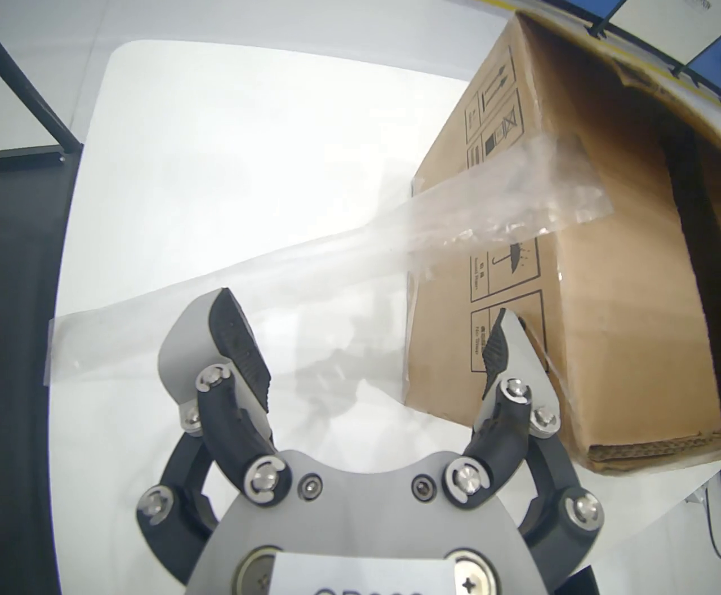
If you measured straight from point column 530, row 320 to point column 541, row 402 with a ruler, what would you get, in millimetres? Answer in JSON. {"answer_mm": 49}
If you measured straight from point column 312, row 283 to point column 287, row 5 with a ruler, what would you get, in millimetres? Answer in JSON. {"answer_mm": 1697}
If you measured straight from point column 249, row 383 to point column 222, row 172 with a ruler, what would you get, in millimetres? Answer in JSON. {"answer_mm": 238}
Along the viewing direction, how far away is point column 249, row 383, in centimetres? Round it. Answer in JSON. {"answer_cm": 9}
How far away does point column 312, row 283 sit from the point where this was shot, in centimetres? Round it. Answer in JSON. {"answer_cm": 24}
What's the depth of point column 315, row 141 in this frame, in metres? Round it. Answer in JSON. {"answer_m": 0.28}
